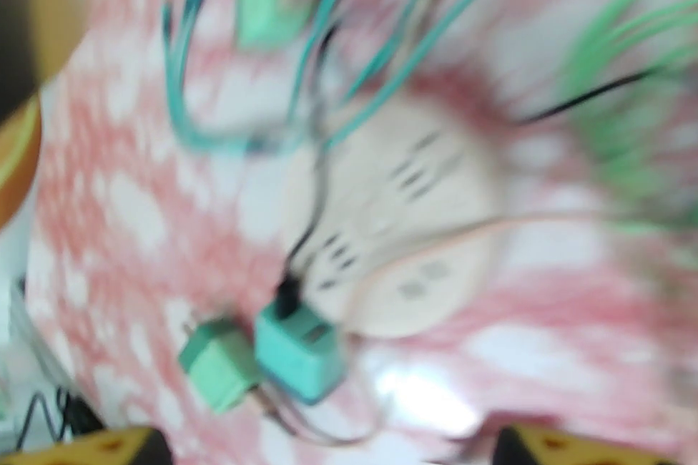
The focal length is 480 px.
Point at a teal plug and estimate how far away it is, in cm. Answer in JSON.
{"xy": [295, 346], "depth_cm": 21.2}
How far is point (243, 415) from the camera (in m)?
0.283
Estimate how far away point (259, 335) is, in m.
0.228
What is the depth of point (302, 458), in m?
0.258
